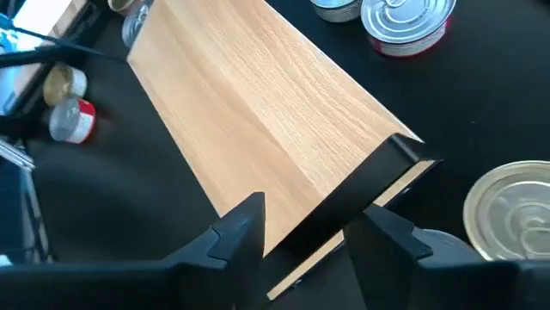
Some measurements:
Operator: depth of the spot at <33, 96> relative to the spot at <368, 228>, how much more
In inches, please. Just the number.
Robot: 21.3
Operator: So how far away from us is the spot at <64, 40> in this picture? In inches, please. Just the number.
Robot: 22.9
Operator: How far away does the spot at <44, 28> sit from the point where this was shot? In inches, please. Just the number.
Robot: 26.5
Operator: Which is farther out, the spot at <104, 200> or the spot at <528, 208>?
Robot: spot at <104, 200>
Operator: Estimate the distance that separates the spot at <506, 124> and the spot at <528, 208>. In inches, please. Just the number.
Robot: 3.3
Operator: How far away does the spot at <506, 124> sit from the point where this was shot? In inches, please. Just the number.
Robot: 9.5
